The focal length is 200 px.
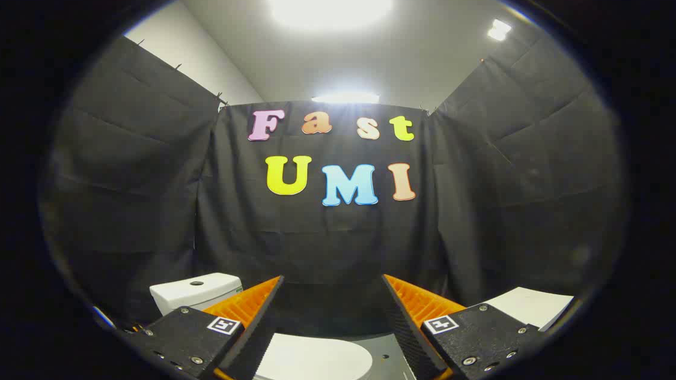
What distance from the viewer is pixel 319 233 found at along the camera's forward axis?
1127 mm

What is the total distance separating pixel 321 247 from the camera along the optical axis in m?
1.094

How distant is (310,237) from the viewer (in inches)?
43.96

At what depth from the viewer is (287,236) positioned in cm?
111.7

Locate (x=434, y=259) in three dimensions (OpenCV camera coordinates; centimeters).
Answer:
(58.4, 47.3, 101.8)

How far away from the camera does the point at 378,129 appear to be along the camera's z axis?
4.914 feet

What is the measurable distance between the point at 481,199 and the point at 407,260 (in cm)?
60.0

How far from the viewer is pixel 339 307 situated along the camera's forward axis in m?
0.954

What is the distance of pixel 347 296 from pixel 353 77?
3.329 metres

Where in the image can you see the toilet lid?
(314, 364)

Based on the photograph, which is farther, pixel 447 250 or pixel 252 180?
pixel 252 180

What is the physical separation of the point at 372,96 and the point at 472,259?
3322mm

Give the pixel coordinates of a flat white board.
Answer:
(528, 304)

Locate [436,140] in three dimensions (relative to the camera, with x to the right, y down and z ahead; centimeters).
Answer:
(75.9, -44.8, 134.5)

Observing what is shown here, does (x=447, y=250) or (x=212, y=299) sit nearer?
(x=212, y=299)

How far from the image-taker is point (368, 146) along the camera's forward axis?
4.641 feet

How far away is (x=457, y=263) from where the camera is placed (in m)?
0.843

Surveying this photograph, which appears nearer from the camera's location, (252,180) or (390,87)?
(252,180)

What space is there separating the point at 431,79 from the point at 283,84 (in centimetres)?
254.0

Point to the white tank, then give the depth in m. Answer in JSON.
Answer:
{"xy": [195, 290], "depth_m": 0.382}
